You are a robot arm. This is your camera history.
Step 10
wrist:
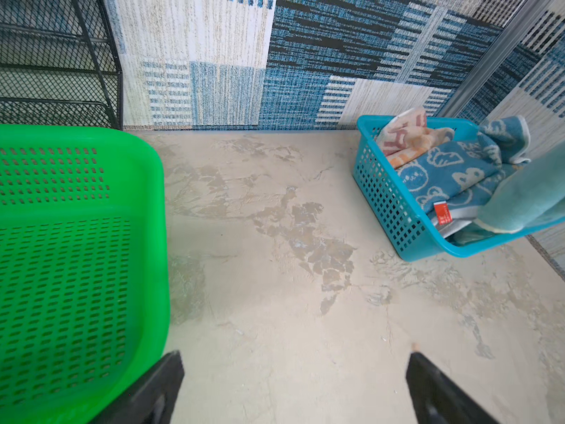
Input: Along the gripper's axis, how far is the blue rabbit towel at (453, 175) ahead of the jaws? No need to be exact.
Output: 0.29 m
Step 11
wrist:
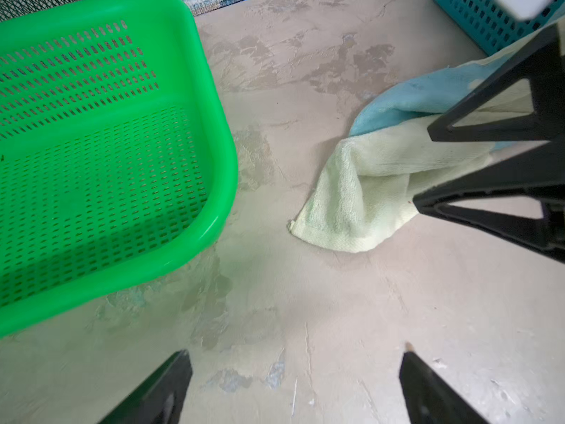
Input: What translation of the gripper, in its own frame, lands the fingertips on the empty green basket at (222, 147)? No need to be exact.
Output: 0.05 m to the left, 0.05 m up, 0.10 m forward
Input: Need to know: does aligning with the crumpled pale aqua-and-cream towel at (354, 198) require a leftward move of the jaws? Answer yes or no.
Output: no
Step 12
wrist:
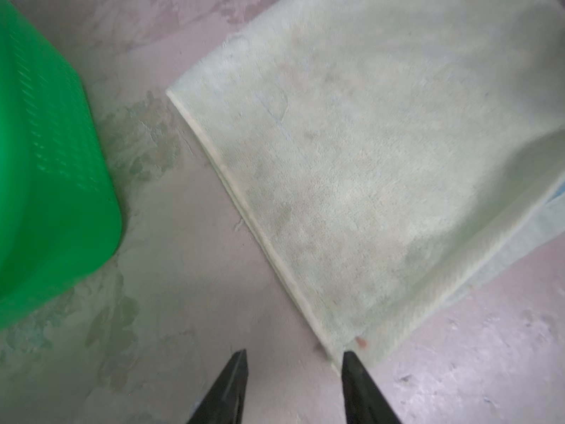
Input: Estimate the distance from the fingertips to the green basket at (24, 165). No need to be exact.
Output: 0.14 m
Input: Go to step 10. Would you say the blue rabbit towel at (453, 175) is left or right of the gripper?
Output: right
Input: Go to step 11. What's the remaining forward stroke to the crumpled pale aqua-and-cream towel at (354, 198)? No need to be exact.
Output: 0.13 m
